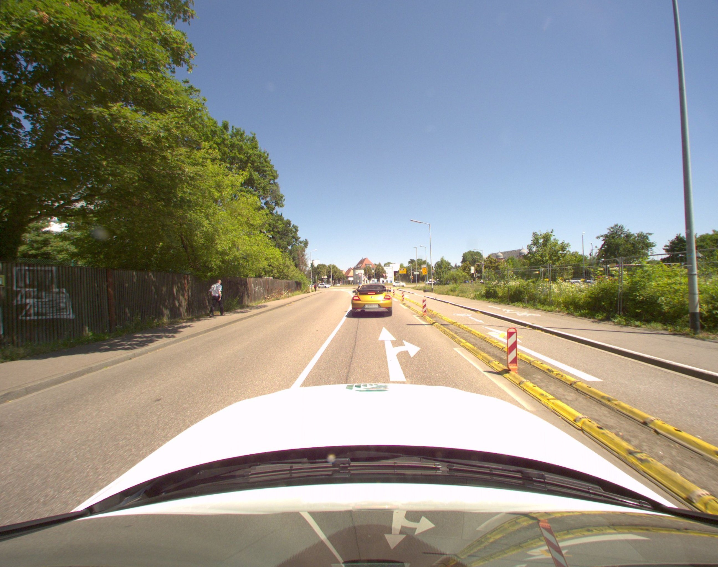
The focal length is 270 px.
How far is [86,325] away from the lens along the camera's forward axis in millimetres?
7597

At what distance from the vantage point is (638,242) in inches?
1750

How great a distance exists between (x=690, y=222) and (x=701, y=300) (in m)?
1.94

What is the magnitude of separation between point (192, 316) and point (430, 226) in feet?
89.9

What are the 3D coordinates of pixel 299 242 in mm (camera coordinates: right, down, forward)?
(-13524, -8069, 56078)

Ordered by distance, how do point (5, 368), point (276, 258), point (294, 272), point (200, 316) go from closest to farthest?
point (5, 368) < point (200, 316) < point (276, 258) < point (294, 272)

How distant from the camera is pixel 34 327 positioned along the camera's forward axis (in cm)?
631

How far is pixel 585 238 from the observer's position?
167 ft

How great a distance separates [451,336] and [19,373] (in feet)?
28.7

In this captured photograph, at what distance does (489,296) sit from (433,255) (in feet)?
54.0

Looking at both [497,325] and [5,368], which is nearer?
[5,368]

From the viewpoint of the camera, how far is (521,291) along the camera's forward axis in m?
14.3

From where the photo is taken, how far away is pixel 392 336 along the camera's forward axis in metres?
7.48

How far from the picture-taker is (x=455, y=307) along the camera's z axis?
15174mm

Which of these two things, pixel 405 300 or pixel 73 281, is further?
pixel 405 300

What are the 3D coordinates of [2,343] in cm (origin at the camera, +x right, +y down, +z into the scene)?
(-771, 131, 573)

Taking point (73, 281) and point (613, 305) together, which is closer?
point (73, 281)

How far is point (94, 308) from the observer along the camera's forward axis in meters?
7.84

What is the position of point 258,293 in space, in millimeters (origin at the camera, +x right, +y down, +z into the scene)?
(-8694, 970, 22120)

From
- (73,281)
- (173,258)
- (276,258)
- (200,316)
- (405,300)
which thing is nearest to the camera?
(73,281)

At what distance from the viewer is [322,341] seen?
7105 mm

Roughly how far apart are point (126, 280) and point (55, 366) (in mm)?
4795

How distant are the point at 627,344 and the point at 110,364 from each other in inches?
427
